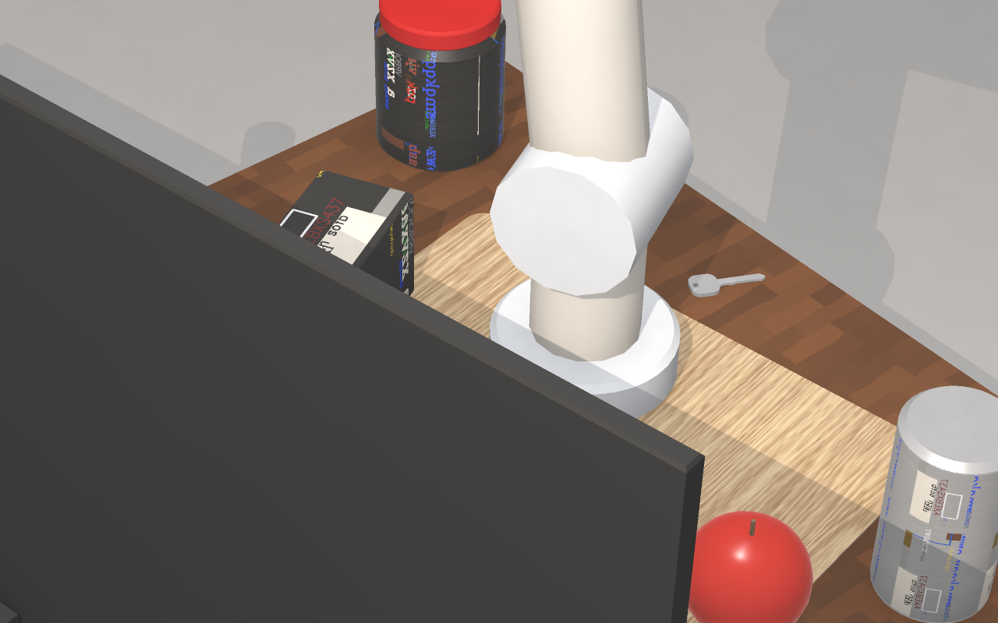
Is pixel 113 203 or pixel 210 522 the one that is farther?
pixel 210 522

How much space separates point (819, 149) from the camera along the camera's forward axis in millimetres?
2718

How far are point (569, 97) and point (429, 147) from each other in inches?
12.12

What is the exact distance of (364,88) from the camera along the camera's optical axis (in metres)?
2.799

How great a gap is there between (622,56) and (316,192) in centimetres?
25.6

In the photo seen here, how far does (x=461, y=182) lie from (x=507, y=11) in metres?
1.471

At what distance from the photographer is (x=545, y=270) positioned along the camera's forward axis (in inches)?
49.49

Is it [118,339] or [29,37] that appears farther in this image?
[29,37]

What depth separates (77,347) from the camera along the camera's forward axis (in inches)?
27.65

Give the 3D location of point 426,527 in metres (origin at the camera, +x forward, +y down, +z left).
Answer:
(0.627, 0.061, 0.020)

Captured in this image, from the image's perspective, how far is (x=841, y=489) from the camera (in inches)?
50.55

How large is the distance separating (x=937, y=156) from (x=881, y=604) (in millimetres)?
1567

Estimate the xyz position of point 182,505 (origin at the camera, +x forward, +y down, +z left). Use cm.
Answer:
(71.1, 6.2, 10.1)

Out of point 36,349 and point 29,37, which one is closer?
point 36,349

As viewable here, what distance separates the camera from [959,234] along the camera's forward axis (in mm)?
2598

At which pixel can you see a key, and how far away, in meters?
[713,285], 1.419 meters

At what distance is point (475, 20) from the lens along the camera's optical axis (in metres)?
1.446

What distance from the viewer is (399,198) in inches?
53.37
